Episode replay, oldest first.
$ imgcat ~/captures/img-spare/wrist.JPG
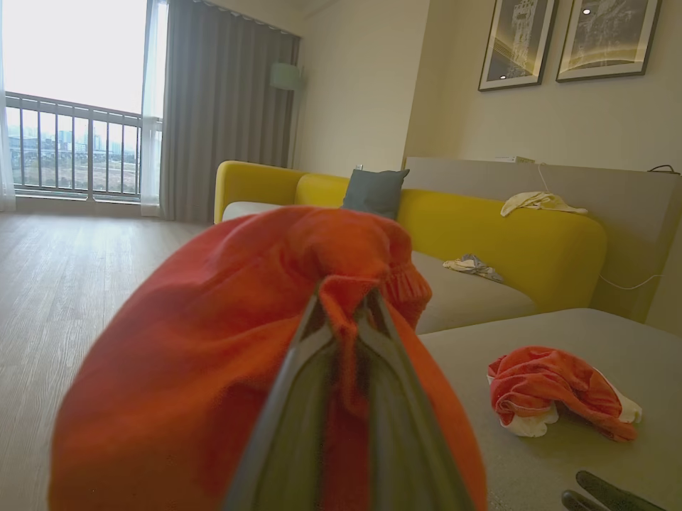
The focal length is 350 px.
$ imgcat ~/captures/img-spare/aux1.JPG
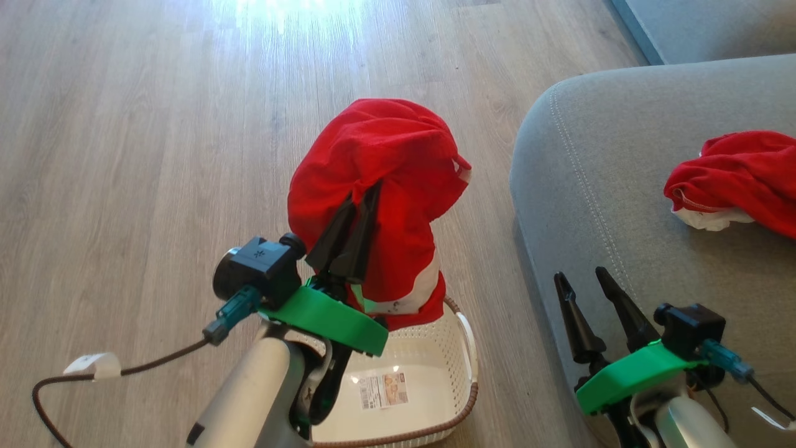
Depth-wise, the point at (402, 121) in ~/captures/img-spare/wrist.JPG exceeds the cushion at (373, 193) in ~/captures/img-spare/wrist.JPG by 33 centimeters.
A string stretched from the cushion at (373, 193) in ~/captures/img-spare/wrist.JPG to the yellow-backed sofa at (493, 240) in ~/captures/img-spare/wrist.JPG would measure 72 centimeters.
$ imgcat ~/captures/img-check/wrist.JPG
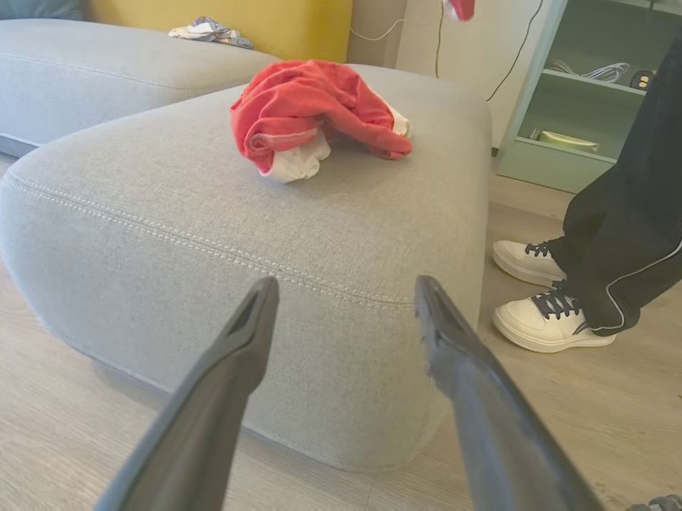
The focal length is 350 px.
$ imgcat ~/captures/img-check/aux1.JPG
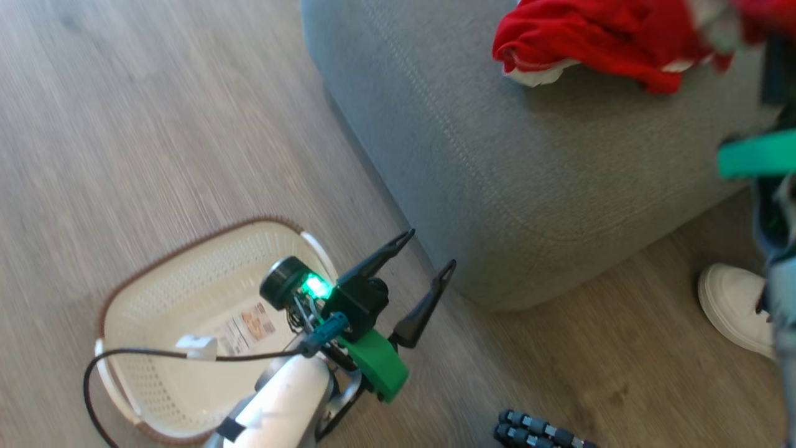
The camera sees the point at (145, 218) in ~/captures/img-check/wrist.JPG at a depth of 32 centimeters.
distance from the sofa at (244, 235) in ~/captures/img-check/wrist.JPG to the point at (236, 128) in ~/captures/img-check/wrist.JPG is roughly 9 centimeters
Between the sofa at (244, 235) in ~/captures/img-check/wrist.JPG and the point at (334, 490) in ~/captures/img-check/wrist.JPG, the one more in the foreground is the sofa at (244, 235) in ~/captures/img-check/wrist.JPG.
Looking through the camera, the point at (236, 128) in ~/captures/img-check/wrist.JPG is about 31 centimeters away.
